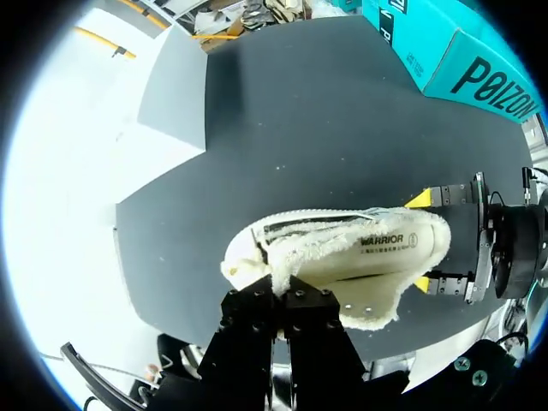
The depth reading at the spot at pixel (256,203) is 9.6 inches.
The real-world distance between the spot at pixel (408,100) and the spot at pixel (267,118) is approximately 8.7 inches.
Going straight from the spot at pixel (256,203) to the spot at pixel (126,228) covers 15.6 inches.
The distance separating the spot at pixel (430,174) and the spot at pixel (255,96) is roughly 11.2 inches.
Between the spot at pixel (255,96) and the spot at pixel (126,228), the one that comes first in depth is the spot at pixel (255,96).
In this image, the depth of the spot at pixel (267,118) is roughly 9.5 inches.
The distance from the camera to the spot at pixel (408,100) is 7.1 inches.
